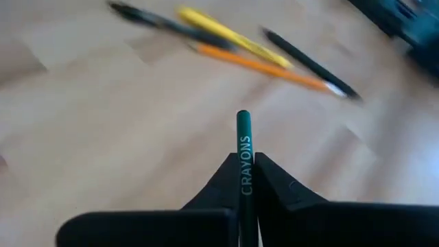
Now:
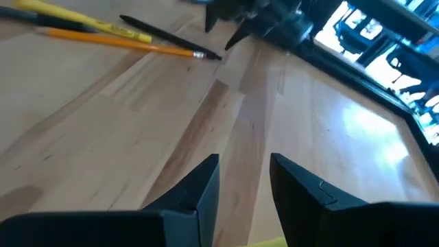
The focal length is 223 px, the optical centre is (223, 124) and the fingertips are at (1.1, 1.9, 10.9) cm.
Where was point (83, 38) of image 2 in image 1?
[225, 58]
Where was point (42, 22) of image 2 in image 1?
[194, 36]
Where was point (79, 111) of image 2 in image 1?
[206, 146]
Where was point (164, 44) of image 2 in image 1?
[297, 69]
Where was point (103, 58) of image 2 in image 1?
[238, 83]
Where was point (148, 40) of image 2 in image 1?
[284, 64]
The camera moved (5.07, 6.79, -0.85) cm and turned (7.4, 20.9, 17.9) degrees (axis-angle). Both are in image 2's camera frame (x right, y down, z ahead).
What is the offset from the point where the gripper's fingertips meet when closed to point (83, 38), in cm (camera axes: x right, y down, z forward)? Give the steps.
Same point in image 1: (225, 58)
Lens distortion: small
With the camera's turn undone = (225, 58) rotated by (-7.4, -20.9, -17.9) degrees = (125, 100)
Parallax in y = 100 - 38 = 62 px
Pixels from centre = 100 - 124 = -24 px
Depth = (focal length * move down - pixels from centre * move ahead) / parallax = (223 * 6.79 - (-24) * (-0.85)) / 62 = (1514.17 - 20.4) / 62 = 1493.77 / 62 = 24.1 cm
Right of the camera ~ -15.4 cm
Down from the camera ~ -9.4 cm
From the fingertips = (right, down, depth) - fingertips = (-15.4, -9.4, 24.1) - (1.1, 1.9, 10.9) = (-16.5, -11.3, 13.2) cm
If I closed now, would that point be between the fingertips? no
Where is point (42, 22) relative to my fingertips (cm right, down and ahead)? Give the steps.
Same point in image 1: (194, 36)
Lens distortion: small
With the camera's turn undone = (194, 36) rotated by (-7.4, -20.9, -17.9) degrees = (82, 85)
Parallax in y = 85 - 22 = 63 px
Pixels from centre = 85 - 124 = -39 px
Depth = (focal length * move down - pixels from centre * move ahead) / parallax = (223 * 6.79 - (-39) * (-0.85)) / 63 = (1514.17 - 33.15) / 63 = 1481.02 / 63 = 23.5 cm
Right of the camera ~ -19.4 cm
Down from the camera ~ -10.9 cm
From the fingertips = (right, down, depth) - fingertips = (-19.4, -10.9, 23.5) - (1.1, 1.9, 10.9) = (-20.5, -12.8, 12.6) cm
If I closed now, would that point be between the fingertips? no
